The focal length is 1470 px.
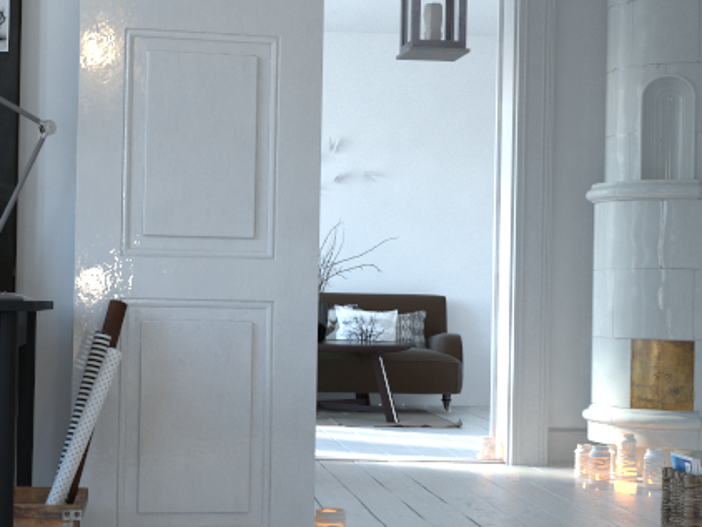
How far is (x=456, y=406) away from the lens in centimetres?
1118

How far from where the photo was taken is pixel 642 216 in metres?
6.80

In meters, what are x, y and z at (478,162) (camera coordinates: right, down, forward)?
(0.95, -0.77, 11.34)

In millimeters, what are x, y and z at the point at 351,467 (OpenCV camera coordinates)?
(1, 949, 6865)

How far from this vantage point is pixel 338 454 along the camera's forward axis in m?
7.35

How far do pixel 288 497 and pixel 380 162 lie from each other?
7.39 meters

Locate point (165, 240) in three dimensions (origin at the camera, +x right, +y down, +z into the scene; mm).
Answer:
(-495, -62, 3913)

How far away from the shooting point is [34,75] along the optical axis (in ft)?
13.1

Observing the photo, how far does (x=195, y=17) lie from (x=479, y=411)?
7146mm

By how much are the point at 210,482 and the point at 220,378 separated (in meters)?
0.28

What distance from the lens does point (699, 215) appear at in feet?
22.1

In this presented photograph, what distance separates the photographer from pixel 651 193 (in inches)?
266

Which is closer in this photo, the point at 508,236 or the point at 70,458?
the point at 70,458

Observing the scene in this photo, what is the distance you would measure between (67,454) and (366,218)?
7.73 metres

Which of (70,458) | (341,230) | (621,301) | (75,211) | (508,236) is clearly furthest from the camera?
(341,230)

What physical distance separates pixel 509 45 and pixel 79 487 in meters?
4.27

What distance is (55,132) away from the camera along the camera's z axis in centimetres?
401

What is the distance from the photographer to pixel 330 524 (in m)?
4.17

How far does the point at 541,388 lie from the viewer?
723 cm

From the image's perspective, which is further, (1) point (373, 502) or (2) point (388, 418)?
(2) point (388, 418)

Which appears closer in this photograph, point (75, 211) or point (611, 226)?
point (75, 211)

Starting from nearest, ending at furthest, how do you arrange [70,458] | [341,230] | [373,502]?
1. [70,458]
2. [373,502]
3. [341,230]

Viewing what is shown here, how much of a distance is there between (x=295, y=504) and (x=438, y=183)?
745 centimetres
